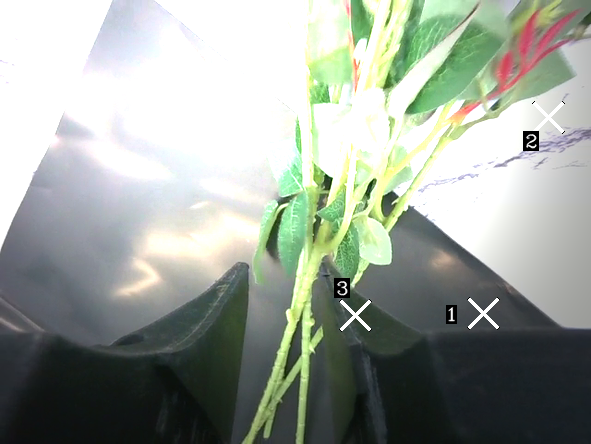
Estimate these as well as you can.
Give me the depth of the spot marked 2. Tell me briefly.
6.6 inches or so.
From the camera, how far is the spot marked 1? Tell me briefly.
About 8.1 inches from the camera.
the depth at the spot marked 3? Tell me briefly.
Around 3.5 inches.
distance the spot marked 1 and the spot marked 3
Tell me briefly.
~5.9 inches
